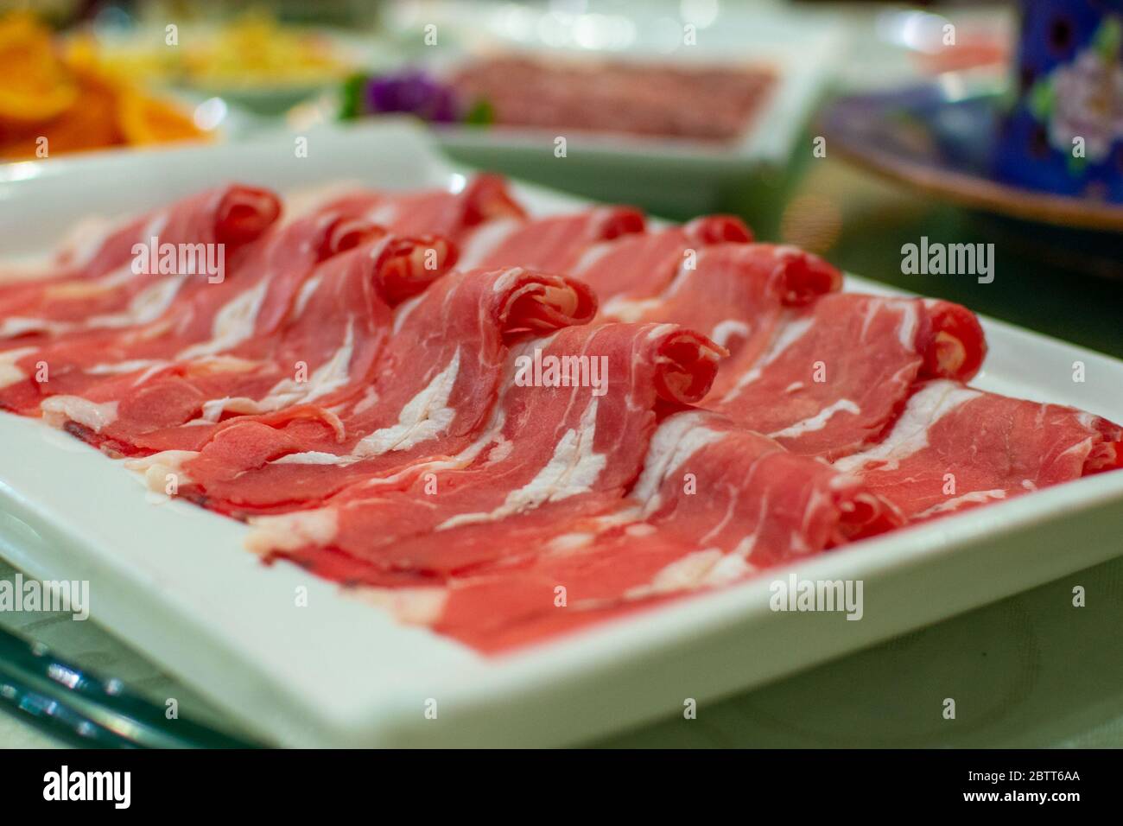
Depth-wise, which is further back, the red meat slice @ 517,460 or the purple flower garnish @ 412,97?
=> The purple flower garnish, it's more distant.
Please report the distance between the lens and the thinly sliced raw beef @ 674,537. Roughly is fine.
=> Roughly 41 cm.
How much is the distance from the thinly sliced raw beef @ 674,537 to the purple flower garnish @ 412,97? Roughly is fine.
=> Around 39 cm, point to point.
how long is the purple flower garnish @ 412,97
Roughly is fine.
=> Around 4 cm long.
